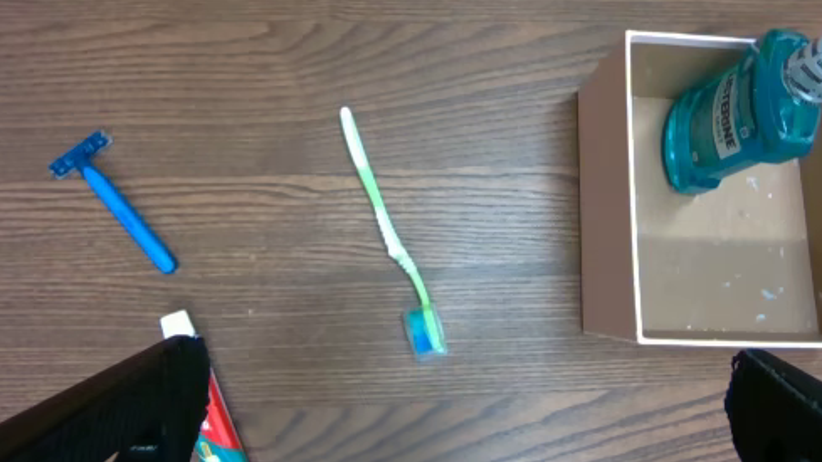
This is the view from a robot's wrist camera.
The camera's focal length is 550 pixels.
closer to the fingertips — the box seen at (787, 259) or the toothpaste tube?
the toothpaste tube
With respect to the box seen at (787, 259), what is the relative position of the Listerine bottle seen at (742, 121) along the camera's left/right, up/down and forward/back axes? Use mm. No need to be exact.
left 87 millimeters, then up 96 millimeters, then back 102 millimeters
